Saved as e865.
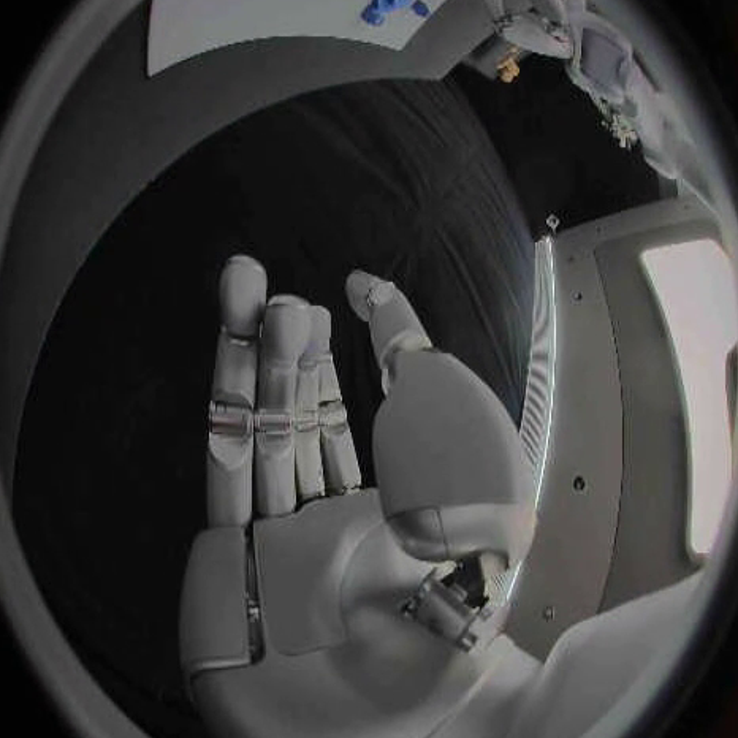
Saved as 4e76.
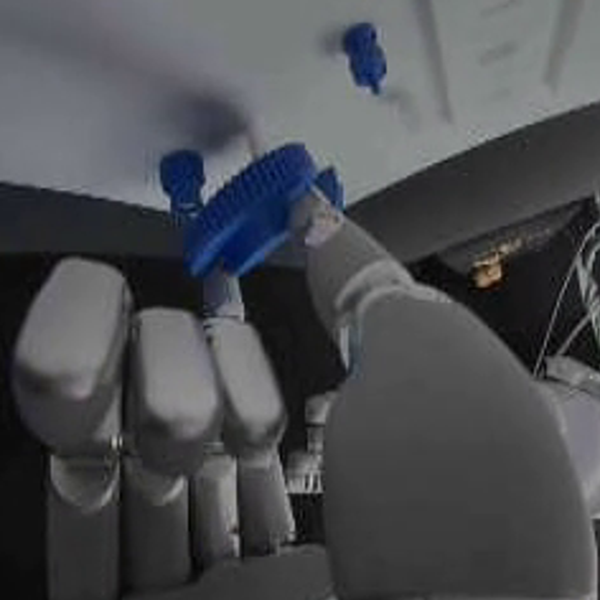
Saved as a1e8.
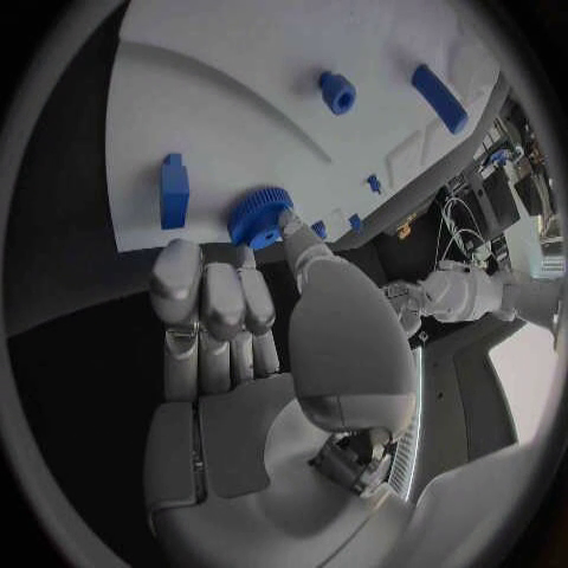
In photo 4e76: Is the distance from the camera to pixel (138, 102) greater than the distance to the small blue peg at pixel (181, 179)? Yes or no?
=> No.
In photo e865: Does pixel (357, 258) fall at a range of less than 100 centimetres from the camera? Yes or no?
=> Yes.
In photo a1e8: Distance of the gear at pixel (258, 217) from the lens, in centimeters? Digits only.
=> 13
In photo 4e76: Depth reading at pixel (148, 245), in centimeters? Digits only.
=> 25
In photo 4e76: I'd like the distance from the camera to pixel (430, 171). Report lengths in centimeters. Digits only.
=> 28
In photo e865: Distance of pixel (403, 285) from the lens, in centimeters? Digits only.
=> 81
